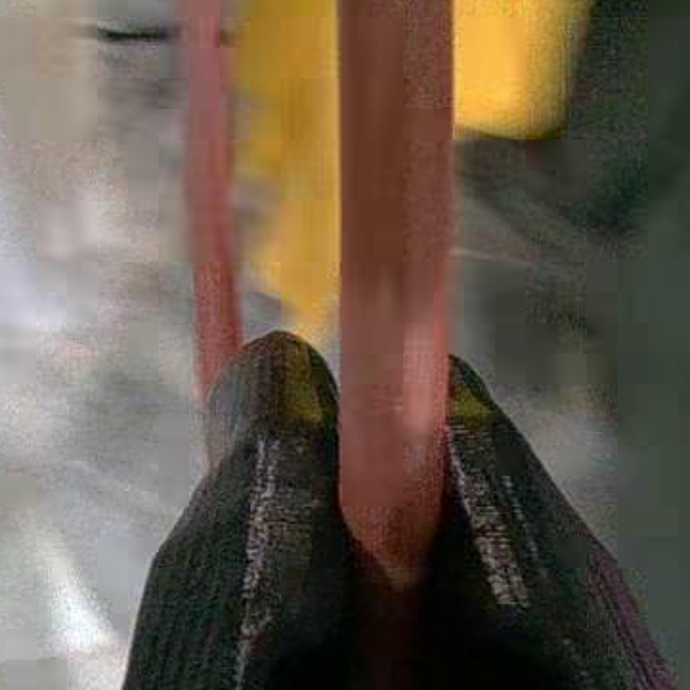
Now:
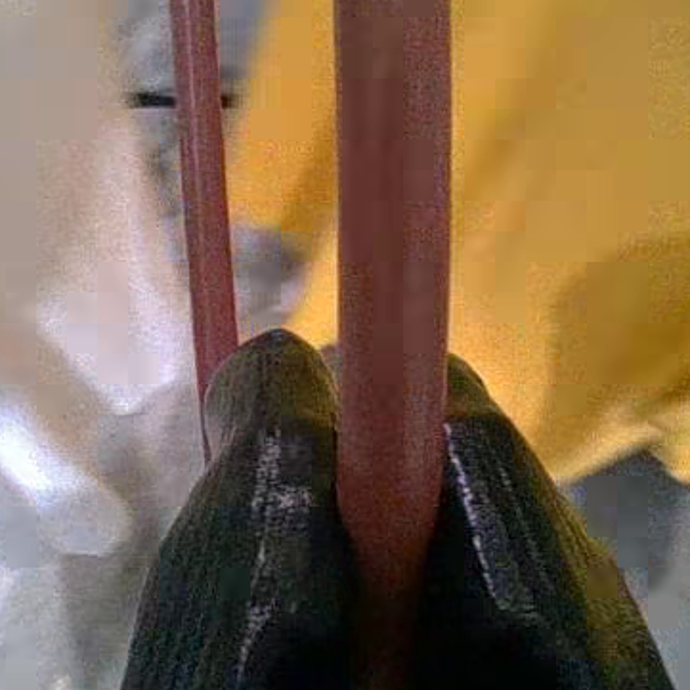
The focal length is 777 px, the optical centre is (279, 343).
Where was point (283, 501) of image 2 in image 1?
on the gripper
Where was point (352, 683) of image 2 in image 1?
on the gripper
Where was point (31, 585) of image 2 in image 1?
[22, 417]
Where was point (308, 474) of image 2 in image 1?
on the gripper
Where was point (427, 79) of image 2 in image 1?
on the gripper
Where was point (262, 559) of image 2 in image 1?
on the gripper
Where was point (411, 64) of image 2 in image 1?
on the gripper
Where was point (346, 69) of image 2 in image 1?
on the gripper
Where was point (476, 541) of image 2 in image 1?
on the gripper
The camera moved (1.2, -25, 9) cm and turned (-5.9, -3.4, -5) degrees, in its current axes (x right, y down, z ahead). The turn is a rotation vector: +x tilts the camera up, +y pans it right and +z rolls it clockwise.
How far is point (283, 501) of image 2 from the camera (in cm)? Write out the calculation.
Match in image 1: it moves with the camera, so can't triangulate
Estimated depth ~ 6.2 cm
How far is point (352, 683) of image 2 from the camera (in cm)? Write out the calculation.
Match in image 1: it moves with the camera, so can't triangulate
Estimated depth ~ 6.6 cm
